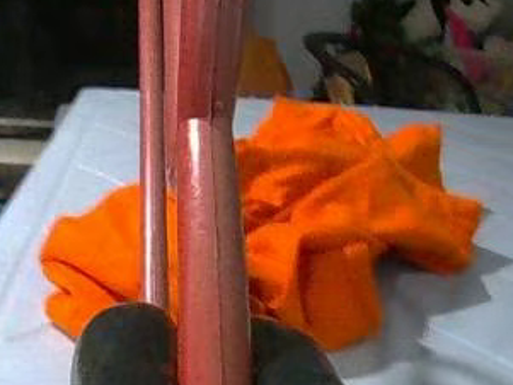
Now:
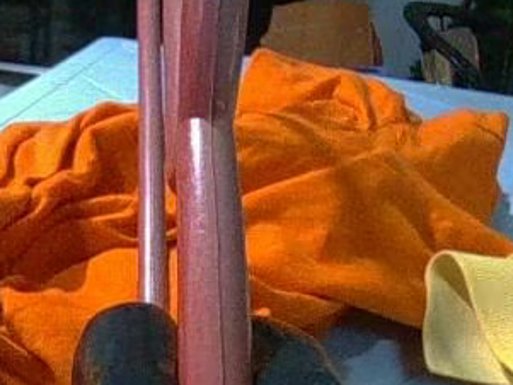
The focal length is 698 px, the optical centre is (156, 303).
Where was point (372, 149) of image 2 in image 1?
[372, 157]
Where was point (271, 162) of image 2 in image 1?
[321, 170]
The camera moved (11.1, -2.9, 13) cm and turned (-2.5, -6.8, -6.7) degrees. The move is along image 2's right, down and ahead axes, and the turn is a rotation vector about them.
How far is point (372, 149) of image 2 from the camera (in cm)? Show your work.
Match in image 1: (372, 157)
Lens distortion: small
Corrected for the turn = (372, 157) rotated by (2.5, 6.8, 6.7) degrees = (488, 150)
Disparity in x = 488 - 372 = 116 px
Pixels from centre = 488 - 156 = 332 px
Depth = (focal length * move right - pixels from centre * move ahead) / disparity = (698 * 11.1 - 332 * 13) / 116 = (7747.8 - 4316) / 116 = 3431.8 / 116 = 29.6 cm
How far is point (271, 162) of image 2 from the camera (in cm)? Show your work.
Match in image 1: (321, 170)
Lens distortion: small
Corrected for the turn = (321, 170) rotated by (2.5, 6.8, 6.7) degrees = (430, 159)
Disparity in x = 430 - 271 = 159 px
Pixels from centre = 430 - 156 = 274 px
Depth = (focal length * move right - pixels from centre * move ahead) / disparity = (698 * 11.1 - 274 * 13) / 159 = (7747.8 - 3562) / 159 = 4185.8 / 159 = 26.3 cm
